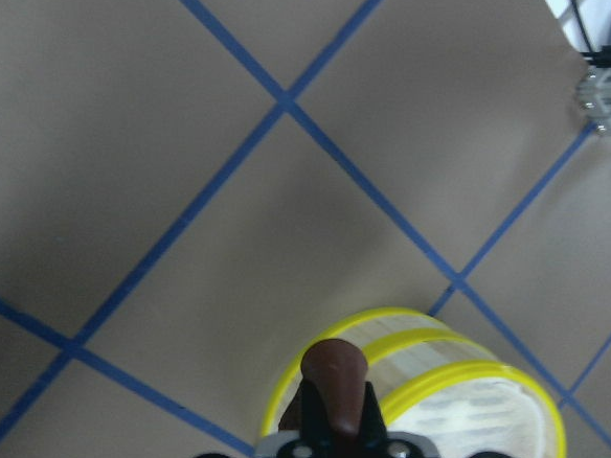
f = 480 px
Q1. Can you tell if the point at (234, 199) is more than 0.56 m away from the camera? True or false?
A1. False.

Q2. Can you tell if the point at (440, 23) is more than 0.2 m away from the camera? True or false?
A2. True.

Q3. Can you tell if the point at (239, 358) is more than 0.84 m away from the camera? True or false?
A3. False.

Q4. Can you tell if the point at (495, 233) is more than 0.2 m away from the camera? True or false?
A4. True.

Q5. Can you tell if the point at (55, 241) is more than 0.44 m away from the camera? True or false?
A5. False.

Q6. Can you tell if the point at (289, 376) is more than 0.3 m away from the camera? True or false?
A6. True.

